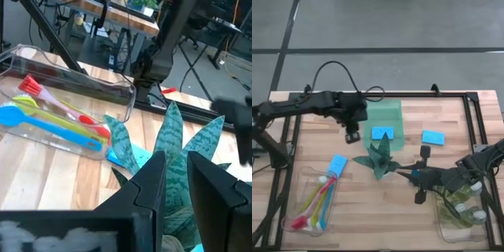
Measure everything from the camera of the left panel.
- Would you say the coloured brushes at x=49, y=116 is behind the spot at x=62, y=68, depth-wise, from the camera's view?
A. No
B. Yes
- A
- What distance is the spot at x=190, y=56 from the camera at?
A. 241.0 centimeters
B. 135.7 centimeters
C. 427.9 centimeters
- C
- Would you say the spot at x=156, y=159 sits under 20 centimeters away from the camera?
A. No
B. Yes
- B
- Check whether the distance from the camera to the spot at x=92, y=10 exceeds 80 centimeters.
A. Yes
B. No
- A
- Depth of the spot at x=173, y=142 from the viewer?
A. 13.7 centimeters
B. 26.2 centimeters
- B
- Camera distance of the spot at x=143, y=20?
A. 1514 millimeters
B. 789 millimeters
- A
